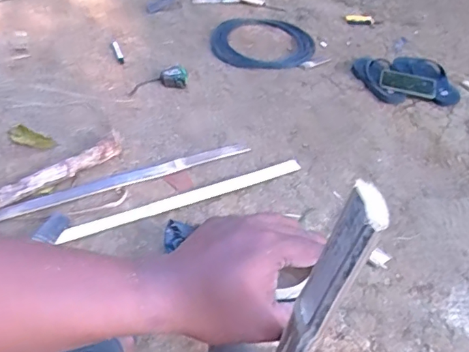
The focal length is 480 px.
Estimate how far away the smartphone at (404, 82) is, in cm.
142.0
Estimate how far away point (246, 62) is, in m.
1.62
